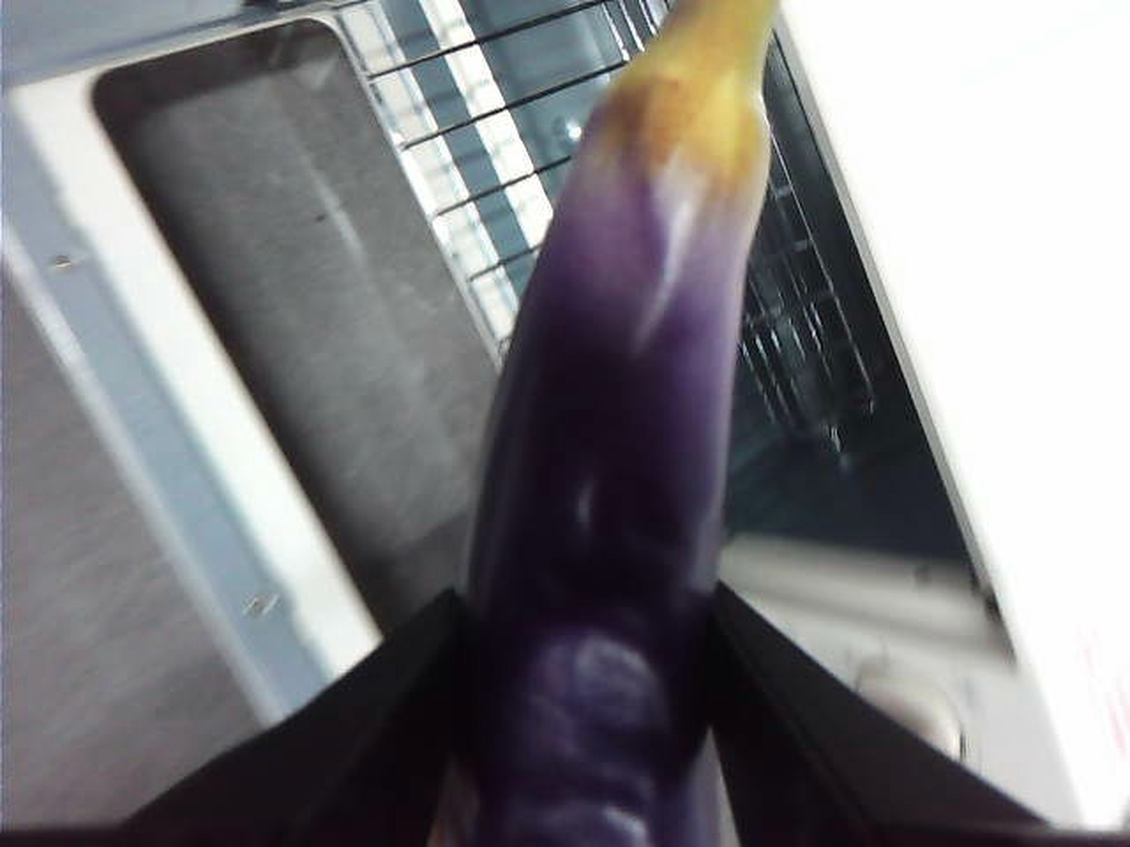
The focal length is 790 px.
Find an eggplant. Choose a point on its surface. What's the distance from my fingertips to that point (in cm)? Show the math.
Where the fingertips would meet: at (585, 612), depth ≈ 12.3 cm
Eggplant: at (618, 479), depth ≈ 9.5 cm
Ahead = object depth - fingertip depth = 9.5 - 12.3 = -2.8 cm
Right of the fingertips ≈ 0.4 cm
Down from the fingertips ≈ -2.3 cm
Straight-line distance = √(ahead² + right² + down²) = √((-2.8)² + 0.4² + (-2.3)²) = 3.6 cm
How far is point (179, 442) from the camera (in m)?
0.29
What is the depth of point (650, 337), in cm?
9.6
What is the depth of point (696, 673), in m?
0.10
